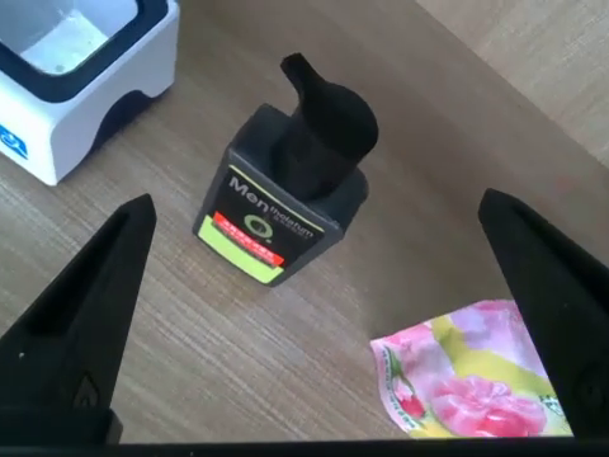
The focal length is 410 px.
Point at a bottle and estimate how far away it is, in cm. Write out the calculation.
Location: (284, 191)
Edge pixels: (233, 138), (354, 216)
Span in the image = √((354 - 233)² + (216 - 138)²) = 144 px
Physical span ≈ 6.1 cm
Depth = focal length · physical span / span in the image = 410 · 6.1 / 144 = 17.4 cm
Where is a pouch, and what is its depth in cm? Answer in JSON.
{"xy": [468, 381], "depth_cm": 18.3}
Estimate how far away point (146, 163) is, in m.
0.254
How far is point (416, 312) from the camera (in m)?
0.284
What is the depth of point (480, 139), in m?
0.380
